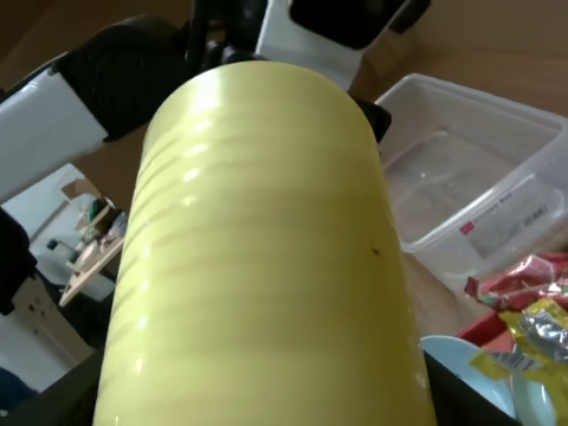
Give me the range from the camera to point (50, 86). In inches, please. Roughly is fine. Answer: 9 in
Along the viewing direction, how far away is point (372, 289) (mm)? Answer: 69 mm
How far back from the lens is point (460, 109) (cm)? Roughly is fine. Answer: 52 cm
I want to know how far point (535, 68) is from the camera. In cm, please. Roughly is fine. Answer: 58 cm
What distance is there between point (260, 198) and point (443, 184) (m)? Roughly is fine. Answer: 0.53 m
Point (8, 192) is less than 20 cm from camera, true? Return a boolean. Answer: false
